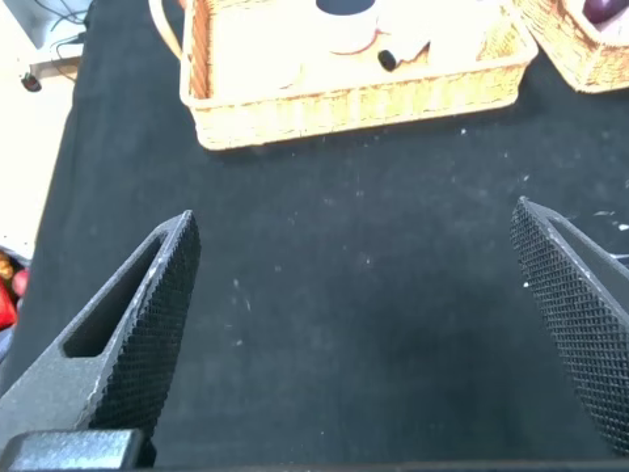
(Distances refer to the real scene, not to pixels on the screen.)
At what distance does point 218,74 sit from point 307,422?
45.5 cm

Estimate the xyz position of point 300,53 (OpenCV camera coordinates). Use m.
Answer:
(-0.018, -0.252, 0.581)

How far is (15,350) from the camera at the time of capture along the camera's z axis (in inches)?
14.96

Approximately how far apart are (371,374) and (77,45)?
2095 mm

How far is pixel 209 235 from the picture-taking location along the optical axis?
436mm

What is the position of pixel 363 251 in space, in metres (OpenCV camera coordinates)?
(0.048, 0.015, 0.410)

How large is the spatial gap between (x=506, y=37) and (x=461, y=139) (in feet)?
0.49

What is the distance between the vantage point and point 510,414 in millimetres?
312

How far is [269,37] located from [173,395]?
1.621 feet

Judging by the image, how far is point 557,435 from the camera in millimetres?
303

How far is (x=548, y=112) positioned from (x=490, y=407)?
355mm

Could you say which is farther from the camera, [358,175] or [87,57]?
[87,57]

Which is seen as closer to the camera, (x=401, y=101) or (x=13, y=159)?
(x=401, y=101)

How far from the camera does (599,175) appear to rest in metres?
0.43

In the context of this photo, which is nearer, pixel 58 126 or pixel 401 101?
pixel 401 101

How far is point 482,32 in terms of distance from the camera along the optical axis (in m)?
0.56

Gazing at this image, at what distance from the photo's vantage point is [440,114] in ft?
1.64

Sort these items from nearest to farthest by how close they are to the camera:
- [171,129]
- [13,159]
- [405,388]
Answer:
[405,388] < [171,129] < [13,159]

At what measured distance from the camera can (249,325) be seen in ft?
1.22

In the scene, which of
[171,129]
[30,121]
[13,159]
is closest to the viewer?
[171,129]

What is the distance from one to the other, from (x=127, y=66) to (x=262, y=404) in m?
0.52

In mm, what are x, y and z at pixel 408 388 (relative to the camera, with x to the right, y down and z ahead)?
(73, 118, 327)

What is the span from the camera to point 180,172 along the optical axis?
48.9 centimetres
